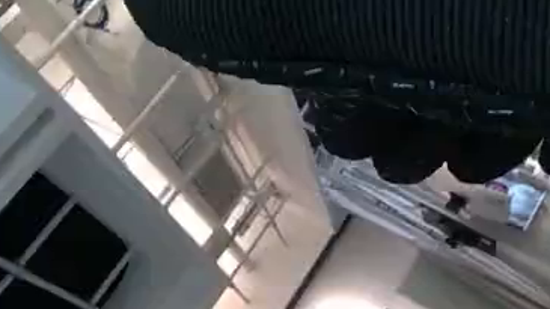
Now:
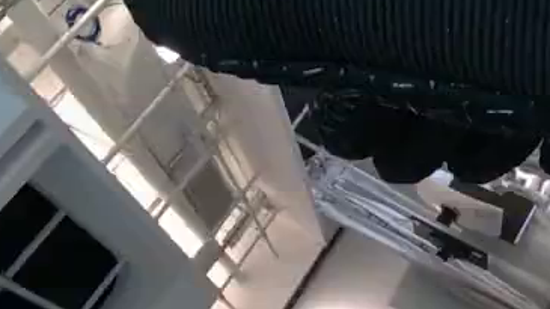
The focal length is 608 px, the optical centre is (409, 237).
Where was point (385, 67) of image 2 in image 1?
on the gripper
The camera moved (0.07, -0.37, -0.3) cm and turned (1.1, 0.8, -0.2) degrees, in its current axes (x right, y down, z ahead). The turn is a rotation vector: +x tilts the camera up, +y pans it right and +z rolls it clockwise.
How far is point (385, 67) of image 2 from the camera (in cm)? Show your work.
Match in image 1: it moves with the camera, so can't triangulate
Estimated depth ~ 7.4 cm
